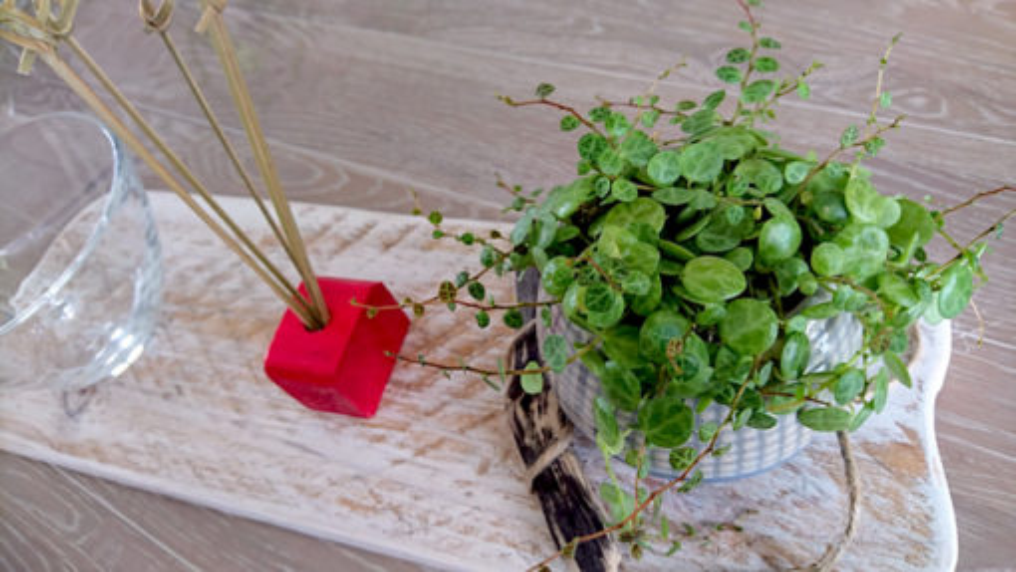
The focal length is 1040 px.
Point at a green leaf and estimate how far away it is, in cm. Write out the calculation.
Location: (750, 327)
Endpoints: (720, 323), (777, 329)
Apparent span = √((777 - 720)² + (329 - 323)²) = 57 px
Actual span ≈ 2.0 cm
Distance from the camera = focal length · actual span / apparent span = 1040 · 2.0 / 57 = 36.5 cm
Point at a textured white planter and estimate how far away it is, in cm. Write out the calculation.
Location: (742, 441)
Endpoints: (562, 405), (857, 345)
Apparent span = √((857 - 562)² + (405 - 345)²) = 301 px
Actual span ≈ 12.3 cm
Distance from the camera = focal length · actual span / apparent span = 1040 · 12.3 / 301 = 42.5 cm
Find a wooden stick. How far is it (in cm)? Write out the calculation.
Location: (180, 164)
Endpoints: (66, 38), (311, 313)
Apparent span = √((311 - 66)² + (313 - 38)²) = 368 px
Actual span ≈ 15.4 cm
Distance from the camera = focal length · actual span / apparent span = 1040 · 15.4 / 368 = 43.5 cm
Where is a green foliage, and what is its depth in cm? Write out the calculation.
Location: (728, 262)
Endpoints: (437, 222), (967, 301)
Apparent span = √((967 - 437)² + (301 - 222)²) = 536 px
Actual span ≈ 19.7 cm
Distance from the camera = focal length · actual span / apparent span = 1040 · 19.7 / 536 = 38.2 cm
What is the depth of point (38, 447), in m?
0.586
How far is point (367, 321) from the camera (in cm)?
52.5
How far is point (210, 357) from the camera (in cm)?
58.6
